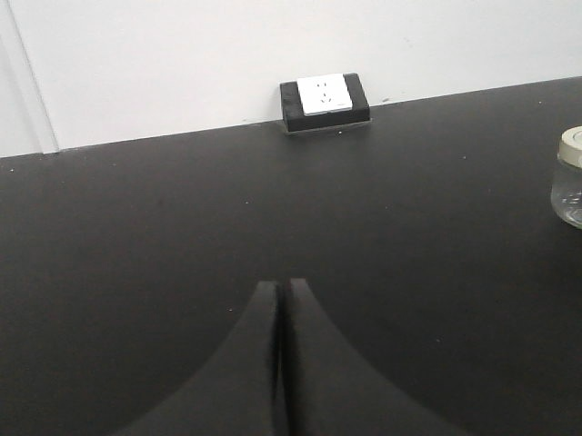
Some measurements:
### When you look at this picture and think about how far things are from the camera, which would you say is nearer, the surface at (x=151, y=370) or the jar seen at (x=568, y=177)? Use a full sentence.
Looking at the surface at (x=151, y=370) and the jar seen at (x=568, y=177), what sits nearer the lens is the surface at (x=151, y=370).

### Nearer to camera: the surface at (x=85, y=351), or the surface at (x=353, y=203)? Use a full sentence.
Between the surface at (x=85, y=351) and the surface at (x=353, y=203), the one that comes first in depth is the surface at (x=85, y=351).

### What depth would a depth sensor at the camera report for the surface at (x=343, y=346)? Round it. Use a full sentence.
The surface at (x=343, y=346) has a depth from the camera of 9 centimetres.

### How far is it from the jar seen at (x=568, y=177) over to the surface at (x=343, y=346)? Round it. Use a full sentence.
distance from the jar seen at (x=568, y=177) to the surface at (x=343, y=346) is roughly 41 centimetres

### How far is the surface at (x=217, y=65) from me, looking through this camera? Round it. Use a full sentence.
The distance between the lens and the surface at (x=217, y=65) is 81 centimetres.

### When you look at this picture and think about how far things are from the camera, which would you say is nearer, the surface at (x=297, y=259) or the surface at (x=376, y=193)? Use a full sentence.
Of the surface at (x=297, y=259) and the surface at (x=376, y=193), the camera is closer to the surface at (x=297, y=259).

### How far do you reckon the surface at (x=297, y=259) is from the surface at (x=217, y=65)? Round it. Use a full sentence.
A string stretched from the surface at (x=297, y=259) to the surface at (x=217, y=65) would measure 50 centimetres.

